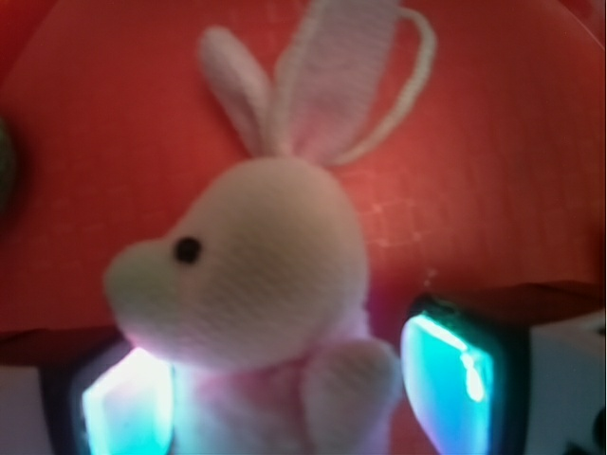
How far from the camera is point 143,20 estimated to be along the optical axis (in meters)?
0.076

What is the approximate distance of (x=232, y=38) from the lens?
74mm

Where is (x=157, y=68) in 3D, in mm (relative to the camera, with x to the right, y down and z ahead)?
(-33, -41, 76)

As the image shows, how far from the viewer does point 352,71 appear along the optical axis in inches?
2.92

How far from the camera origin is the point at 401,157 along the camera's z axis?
0.077 meters

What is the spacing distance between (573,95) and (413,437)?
102mm

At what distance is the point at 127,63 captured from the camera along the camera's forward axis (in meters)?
0.076

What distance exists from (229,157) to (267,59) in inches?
1.03

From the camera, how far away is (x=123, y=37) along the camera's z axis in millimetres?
76

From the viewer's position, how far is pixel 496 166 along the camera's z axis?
7.7 cm

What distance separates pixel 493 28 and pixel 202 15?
0.251 ft

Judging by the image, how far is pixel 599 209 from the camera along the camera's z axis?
3.02 inches

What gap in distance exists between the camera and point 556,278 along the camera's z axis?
7.7 centimetres

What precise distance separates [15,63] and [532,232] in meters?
0.143

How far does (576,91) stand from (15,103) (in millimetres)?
152

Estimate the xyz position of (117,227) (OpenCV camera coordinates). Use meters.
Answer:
(-0.042, -0.001, 0.076)

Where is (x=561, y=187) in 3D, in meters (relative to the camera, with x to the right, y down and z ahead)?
(0.072, -0.012, 0.077)

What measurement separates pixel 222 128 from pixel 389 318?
0.063 m
